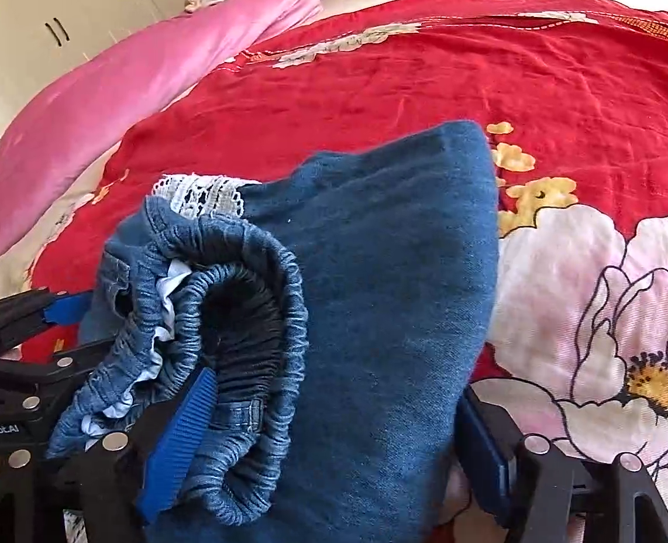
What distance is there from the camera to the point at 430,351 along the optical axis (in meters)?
0.09

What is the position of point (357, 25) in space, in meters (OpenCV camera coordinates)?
(0.039, -0.375, 0.457)

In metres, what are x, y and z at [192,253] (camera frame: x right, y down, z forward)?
(-0.048, -0.006, 0.116)

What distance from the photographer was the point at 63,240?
322mm

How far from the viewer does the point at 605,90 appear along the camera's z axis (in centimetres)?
17.4

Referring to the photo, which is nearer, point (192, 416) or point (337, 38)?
point (192, 416)

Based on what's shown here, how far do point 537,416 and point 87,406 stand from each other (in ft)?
0.47

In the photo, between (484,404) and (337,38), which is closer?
(484,404)

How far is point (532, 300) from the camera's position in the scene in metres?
0.11

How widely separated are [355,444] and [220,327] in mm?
59

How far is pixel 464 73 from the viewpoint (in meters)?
0.23

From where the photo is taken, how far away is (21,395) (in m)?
0.09

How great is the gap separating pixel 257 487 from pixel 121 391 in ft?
0.18

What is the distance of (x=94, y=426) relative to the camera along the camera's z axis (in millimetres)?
92

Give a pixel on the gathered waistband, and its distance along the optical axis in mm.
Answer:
[230, 354], 111 mm

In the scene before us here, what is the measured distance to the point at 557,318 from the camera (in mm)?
101

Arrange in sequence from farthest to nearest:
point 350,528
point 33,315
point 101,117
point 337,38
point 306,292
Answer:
1. point 101,117
2. point 337,38
3. point 33,315
4. point 306,292
5. point 350,528

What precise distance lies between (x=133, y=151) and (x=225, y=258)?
0.40 meters
